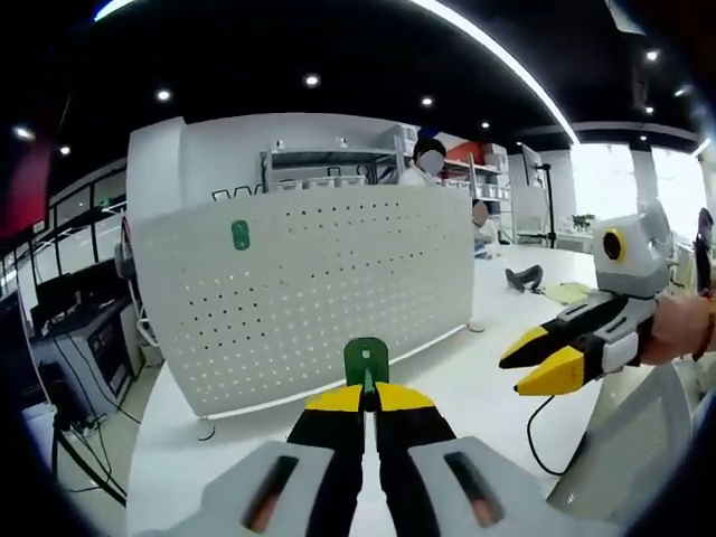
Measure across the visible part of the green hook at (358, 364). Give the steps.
True size ≈ 2.5 cm
Edges: (343, 366), (387, 363)
Size in the image = sqrt((387 - 343)^2 + (366 - 363)^2) = 44 px
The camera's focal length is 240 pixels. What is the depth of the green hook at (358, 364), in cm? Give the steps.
Distance from the camera = focal length * true size / size in the image = 240 * 2.5 / 44 = 13.6 cm
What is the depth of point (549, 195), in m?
1.503
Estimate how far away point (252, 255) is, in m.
0.330
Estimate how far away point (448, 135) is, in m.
3.655
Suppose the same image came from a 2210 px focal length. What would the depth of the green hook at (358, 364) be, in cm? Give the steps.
Distance from the camera = focal length * true size / size in the image = 2210 * 2.5 / 44 = 125.6 cm
